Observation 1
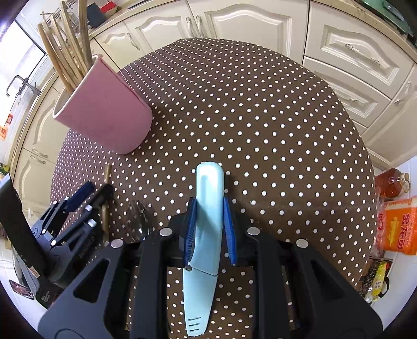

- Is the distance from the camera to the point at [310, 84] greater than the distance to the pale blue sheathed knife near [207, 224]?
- Yes.
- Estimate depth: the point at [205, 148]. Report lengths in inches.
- 6.4 in, roughly.
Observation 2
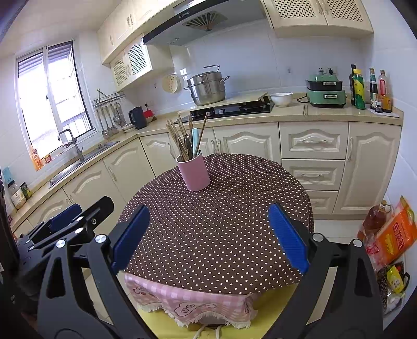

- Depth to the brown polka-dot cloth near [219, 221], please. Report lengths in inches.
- 14.5 in or so.
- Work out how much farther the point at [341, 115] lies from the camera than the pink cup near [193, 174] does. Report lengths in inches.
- My estimate is 4.0 in.
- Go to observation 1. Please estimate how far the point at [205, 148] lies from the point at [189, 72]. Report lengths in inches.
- The distance is about 5.1 in.
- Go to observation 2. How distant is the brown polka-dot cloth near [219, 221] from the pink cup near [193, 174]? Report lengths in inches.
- About 6.9 in, straight-line.
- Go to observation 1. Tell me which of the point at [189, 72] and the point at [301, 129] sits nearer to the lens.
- That's the point at [301, 129].
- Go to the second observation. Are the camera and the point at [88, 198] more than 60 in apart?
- No.
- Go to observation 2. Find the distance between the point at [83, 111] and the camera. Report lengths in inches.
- Around 57.1 in.
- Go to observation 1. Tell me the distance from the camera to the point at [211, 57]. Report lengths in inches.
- Approximately 8.4 in.
